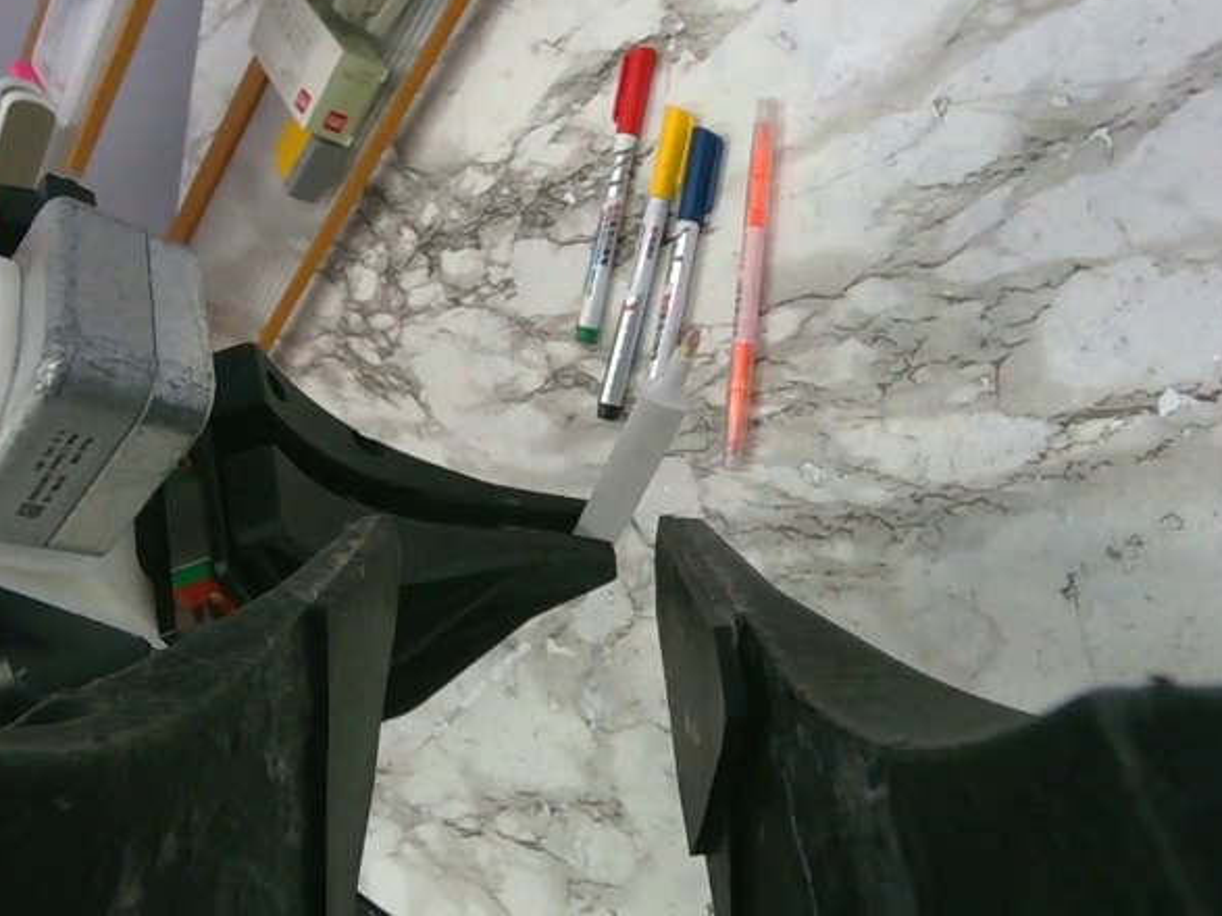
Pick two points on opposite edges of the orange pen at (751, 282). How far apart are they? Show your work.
True span ≈ 15.4 cm
Edges: (734, 465), (769, 101)
Span in the image = √((769 - 734)² + (465 - 101)²) = 366 px
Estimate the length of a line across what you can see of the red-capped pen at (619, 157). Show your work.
True span ≈ 14.0 cm
Edges: (583, 341), (642, 47)
Span in the image = √((642 - 583)² + (341 - 47)²) = 300 px
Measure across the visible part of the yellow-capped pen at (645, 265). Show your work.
True span ≈ 14.2 cm
Edges: (610, 418), (682, 110)
Span in the image = √((682 - 610)² + (418 - 110)²) = 316 px
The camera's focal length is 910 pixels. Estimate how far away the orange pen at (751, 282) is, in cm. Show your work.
Distance = focal length × true span / span in the image = 910 × 15.4 / 366 = 38.3 cm
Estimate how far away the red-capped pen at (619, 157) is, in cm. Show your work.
Distance = focal length × true span / span in the image = 910 × 14.0 / 300 = 42.5 cm
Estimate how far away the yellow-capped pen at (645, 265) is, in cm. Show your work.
Distance = focal length × true span / span in the image = 910 × 14.2 / 316 = 40.9 cm
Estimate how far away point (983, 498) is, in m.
0.311
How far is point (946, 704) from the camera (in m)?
0.072
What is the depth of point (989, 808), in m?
0.042
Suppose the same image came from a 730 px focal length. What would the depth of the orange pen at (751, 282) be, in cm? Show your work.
Distance = focal length × true span / span in the image = 730 × 15.4 / 366 = 30.7 cm
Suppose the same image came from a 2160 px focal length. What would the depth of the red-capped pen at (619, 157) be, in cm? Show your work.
Distance = focal length × true span / span in the image = 2160 × 14.0 / 300 = 100.8 cm
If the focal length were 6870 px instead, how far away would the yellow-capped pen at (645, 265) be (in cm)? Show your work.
Distance = focal length × true span / span in the image = 6870 × 14.2 / 316 = 308.7 cm
